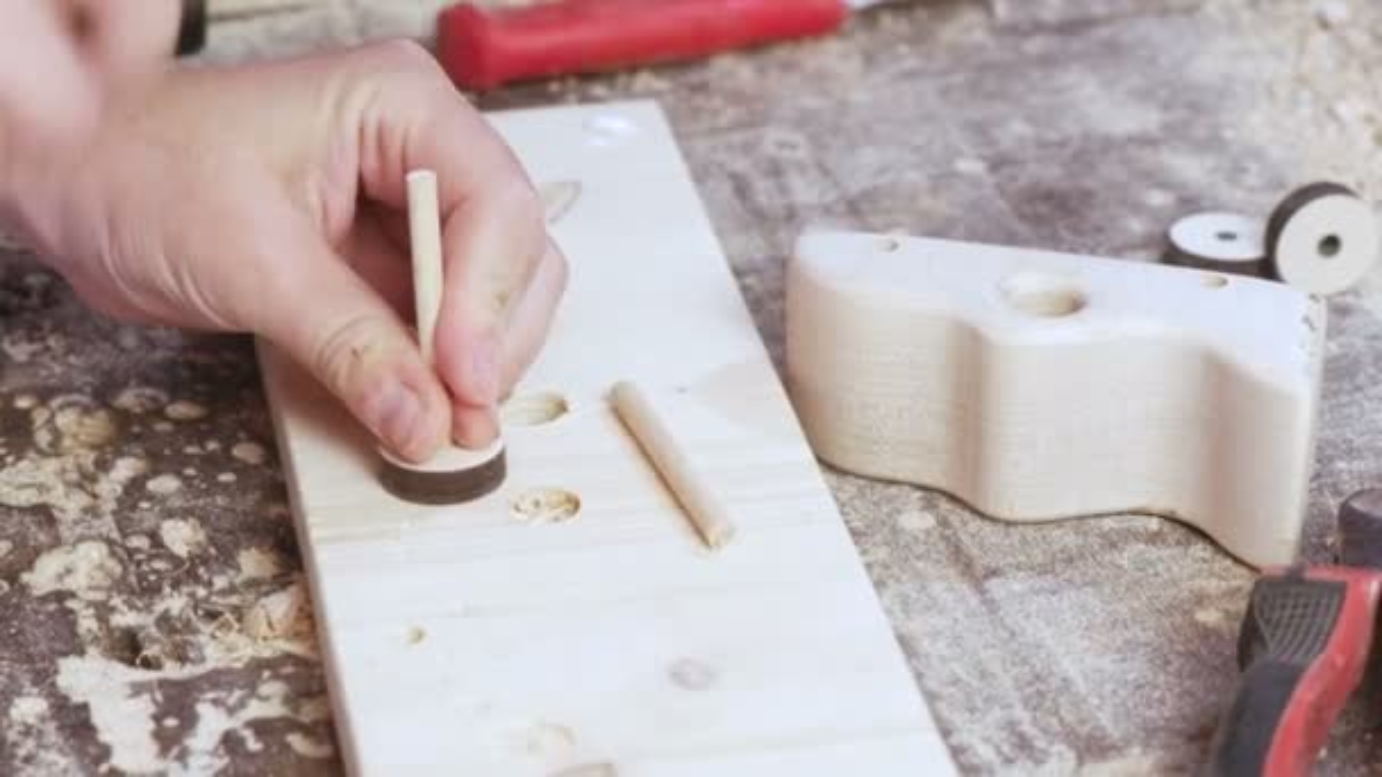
Measured from the camera, the wooden toy part near column 1060, row 382 is 82.9 centimeters away.
The second wooden dowel near column 673, row 464 is approximately 0.8 centimeters in width.
Physically, the wooden toy part near column 1060, row 382 is about 13.4 centimeters in length.
